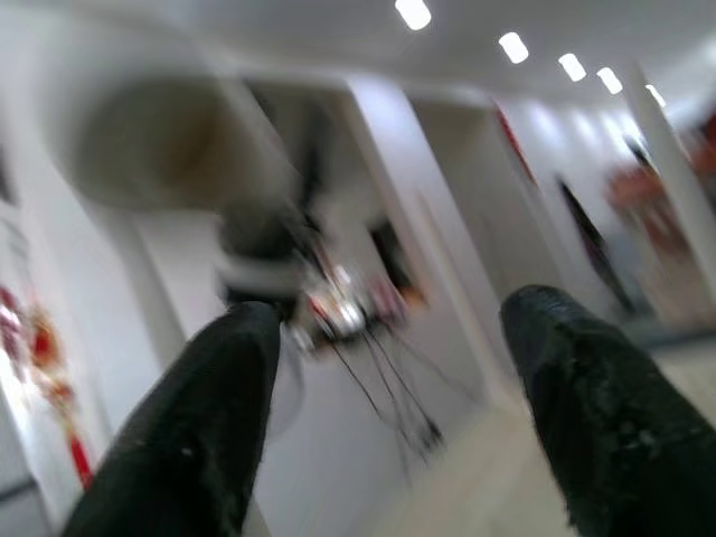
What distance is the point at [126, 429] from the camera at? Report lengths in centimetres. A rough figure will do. Looks like 7 centimetres.
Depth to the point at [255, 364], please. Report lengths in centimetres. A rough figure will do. Close to 8 centimetres.
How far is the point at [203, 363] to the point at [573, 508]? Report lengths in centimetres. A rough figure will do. It comes to 6 centimetres.
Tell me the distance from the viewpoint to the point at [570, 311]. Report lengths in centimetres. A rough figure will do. Around 8 centimetres.
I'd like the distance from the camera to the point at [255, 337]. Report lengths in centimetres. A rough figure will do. I'd say 9 centimetres.
